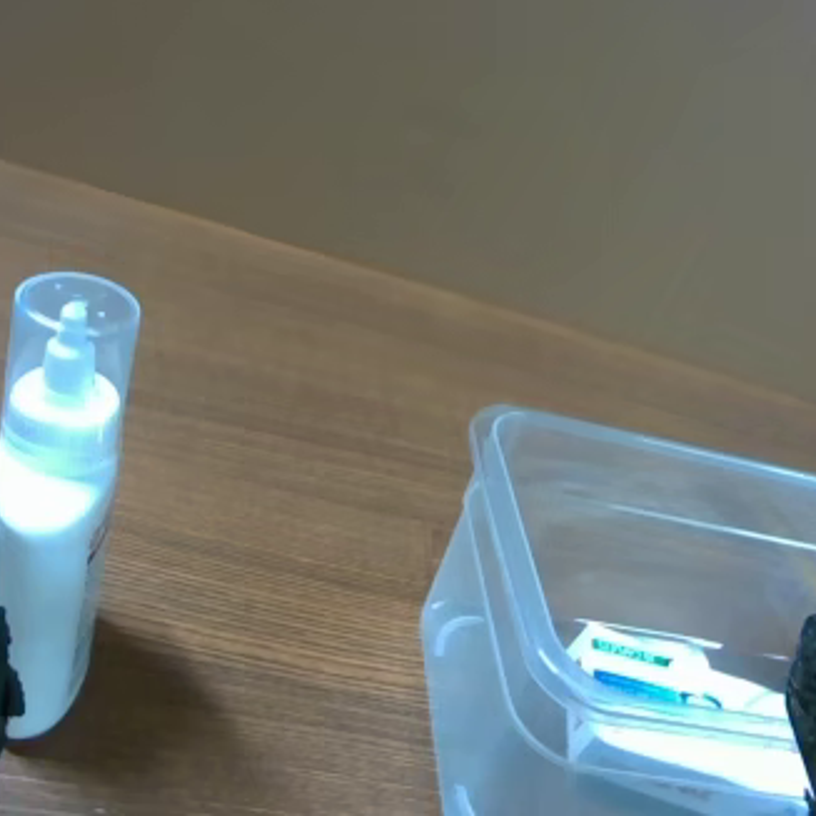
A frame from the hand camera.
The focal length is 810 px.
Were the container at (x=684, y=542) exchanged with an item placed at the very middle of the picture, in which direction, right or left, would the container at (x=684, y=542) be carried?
Left
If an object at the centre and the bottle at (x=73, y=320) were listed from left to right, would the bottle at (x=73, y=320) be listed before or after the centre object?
Before
